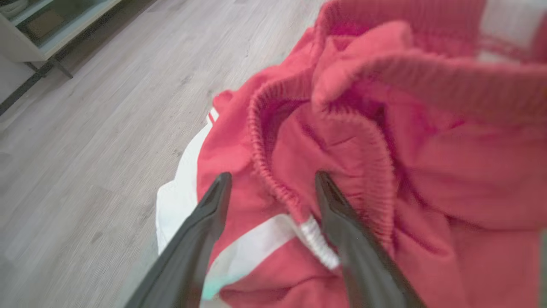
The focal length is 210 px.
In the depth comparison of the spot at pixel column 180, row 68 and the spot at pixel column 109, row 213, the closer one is the spot at pixel column 109, row 213.
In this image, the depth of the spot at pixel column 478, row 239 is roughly 3.3 inches.
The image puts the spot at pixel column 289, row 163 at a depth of 4.3 inches.
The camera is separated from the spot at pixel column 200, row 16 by 48.5 inches.
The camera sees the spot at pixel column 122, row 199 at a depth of 26.1 inches.
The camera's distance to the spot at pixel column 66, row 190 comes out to 28.4 inches.
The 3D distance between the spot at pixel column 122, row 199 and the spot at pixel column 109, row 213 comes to 2.2 inches.
